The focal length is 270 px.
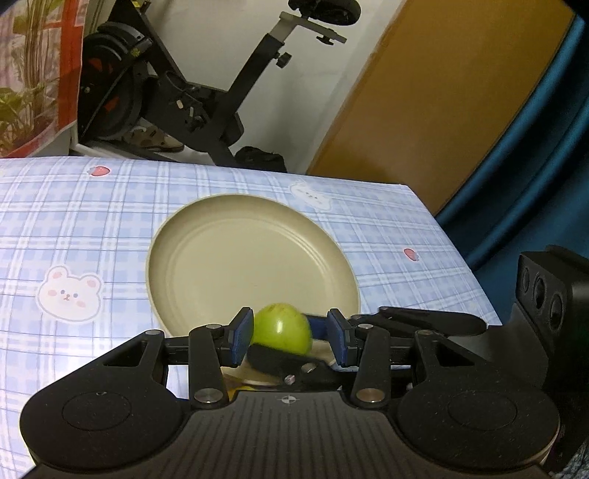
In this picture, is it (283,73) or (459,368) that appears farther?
(283,73)

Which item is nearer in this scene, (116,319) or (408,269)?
(116,319)

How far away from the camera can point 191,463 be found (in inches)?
1.43

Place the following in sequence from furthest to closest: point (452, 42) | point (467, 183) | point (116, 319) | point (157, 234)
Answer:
point (467, 183)
point (452, 42)
point (157, 234)
point (116, 319)

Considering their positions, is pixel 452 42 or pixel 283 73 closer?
pixel 452 42

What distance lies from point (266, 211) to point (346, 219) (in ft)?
0.413

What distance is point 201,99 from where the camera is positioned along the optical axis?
30.67 inches

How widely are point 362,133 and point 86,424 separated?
1.804 feet

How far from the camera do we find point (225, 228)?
0.259m

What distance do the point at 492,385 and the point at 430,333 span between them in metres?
0.038

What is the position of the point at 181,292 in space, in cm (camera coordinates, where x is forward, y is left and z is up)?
(20.2, 8.4, -3.4)

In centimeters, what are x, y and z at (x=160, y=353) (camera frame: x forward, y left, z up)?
(7.7, 4.1, -3.4)

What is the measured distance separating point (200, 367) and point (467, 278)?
1.519 feet

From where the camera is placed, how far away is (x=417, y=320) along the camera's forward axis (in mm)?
163

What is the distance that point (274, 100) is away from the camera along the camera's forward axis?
1.009 metres

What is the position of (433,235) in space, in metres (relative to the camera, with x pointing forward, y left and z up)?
(0.438, -0.254, 0.023)

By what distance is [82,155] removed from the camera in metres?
0.824

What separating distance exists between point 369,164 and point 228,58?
0.800 meters

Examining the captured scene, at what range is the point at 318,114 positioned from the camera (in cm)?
104.7

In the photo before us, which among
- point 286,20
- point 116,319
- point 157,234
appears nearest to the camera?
point 116,319

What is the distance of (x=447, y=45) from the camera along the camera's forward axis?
32.1 centimetres

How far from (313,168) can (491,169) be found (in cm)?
39.7

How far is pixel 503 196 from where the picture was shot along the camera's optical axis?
0.457 meters
